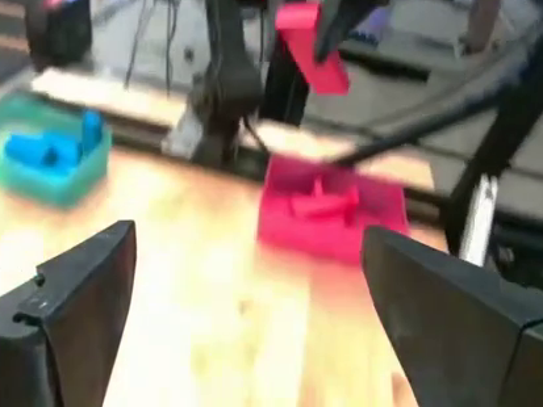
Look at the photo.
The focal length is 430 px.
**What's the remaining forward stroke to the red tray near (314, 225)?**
376 millimeters.

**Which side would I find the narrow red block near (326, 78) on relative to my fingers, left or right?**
Right.

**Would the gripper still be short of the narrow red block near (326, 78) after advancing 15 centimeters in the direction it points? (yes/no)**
Yes.

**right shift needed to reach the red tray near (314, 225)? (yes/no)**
Yes.

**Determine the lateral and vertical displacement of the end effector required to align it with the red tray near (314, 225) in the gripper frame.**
111 millimeters to the right, 180 millimeters down.

